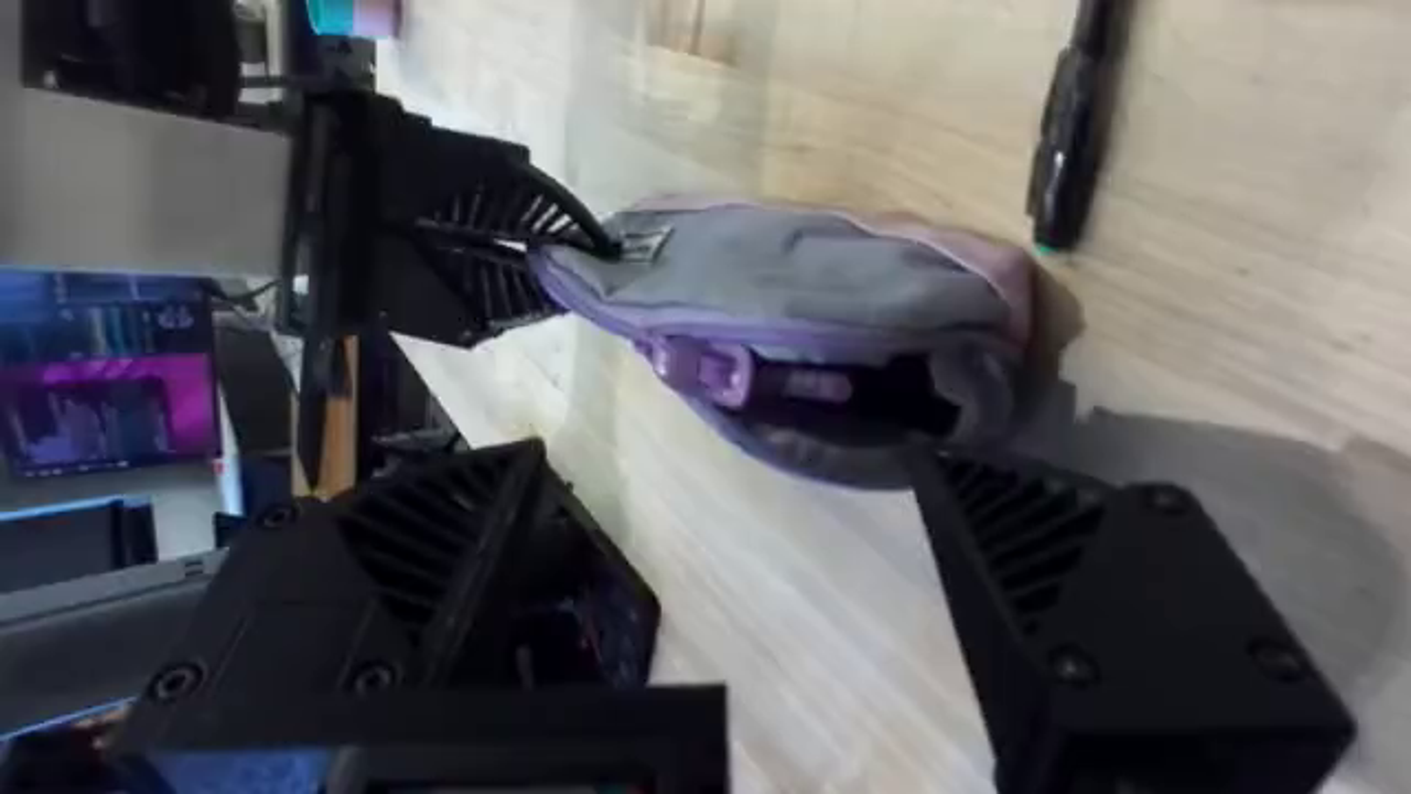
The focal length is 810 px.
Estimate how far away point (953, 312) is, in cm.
21.8
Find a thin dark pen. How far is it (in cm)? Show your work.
Position in the image: (1068, 122)
Opposite edges: (1044, 115), (1111, 130)
Span in the image = sqrt((1111 - 1044)^2 + (130 - 115)^2) = 69 px
True span: about 1.9 cm
Depth = focal length * true span / span in the image = 810 * 1.9 / 69 = 22.3 cm
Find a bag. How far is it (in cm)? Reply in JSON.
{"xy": [816, 279], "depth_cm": 23.0}
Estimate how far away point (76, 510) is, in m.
2.991
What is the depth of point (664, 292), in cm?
25.5
